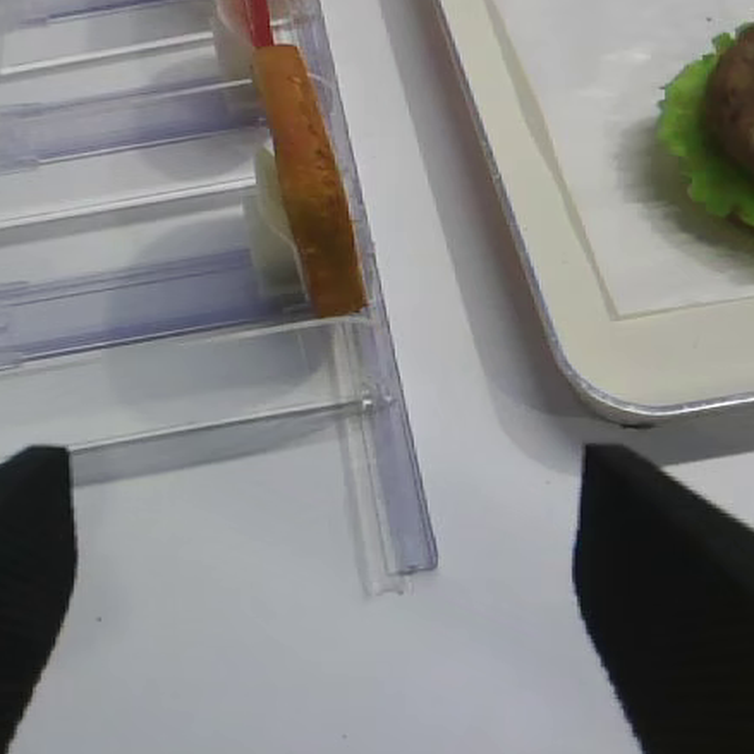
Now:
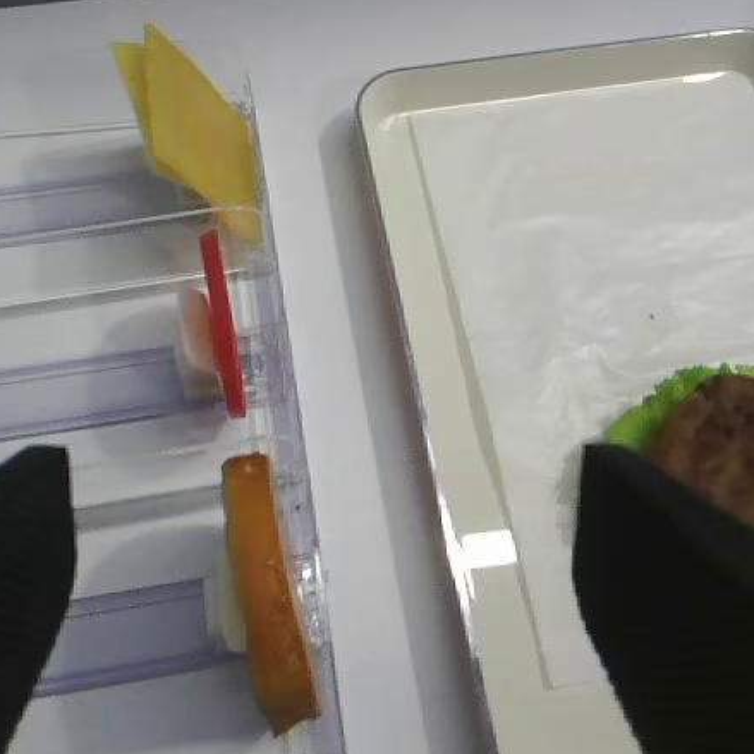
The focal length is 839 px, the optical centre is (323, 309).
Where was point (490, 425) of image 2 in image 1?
[541, 116]
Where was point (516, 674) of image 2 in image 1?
[579, 314]
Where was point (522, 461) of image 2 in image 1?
[577, 141]
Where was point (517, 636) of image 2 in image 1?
[579, 283]
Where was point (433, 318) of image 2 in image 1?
[478, 40]
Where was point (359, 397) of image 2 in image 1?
[405, 108]
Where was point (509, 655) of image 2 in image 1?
[571, 298]
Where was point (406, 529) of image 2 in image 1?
[456, 207]
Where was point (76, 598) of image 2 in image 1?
[122, 277]
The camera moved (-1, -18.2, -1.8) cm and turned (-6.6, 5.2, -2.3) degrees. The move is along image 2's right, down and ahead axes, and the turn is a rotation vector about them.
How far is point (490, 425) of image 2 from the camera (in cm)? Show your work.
In image 1: (541, 116)
Lens distortion: small
With the camera's turn undone = (541, 116) rotated by (6.6, -5.2, 2.3) degrees = (477, 24)
Disparity in y = 24 - 425 = -401 px
Pixels from centre = 24 - 309 = -285 px
Depth = (focal length * move down - pixels from centre * move ahead) / disparity = (839 * (-18.2) - (-285) * (-1.8)) / (-401) = (-15269.8 - 513) / (-401) = -15782.8 / (-401) = 39.4 cm
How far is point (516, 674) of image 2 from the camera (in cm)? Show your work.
In image 1: (579, 314)
Lens distortion: small
With the camera's turn undone = (579, 314) rotated by (6.6, -5.2, 2.3) degrees = (500, 227)
Disparity in y = 227 - 674 = -447 px
Pixels from centre = 227 - 309 = -82 px
Depth = (focal length * move down - pixels from centre * move ahead) / disparity = (839 * (-18.2) - (-82) * (-1.8)) / (-447) = (-15269.8 - 147.6) / (-447) = -15417.4 / (-447) = 34.5 cm
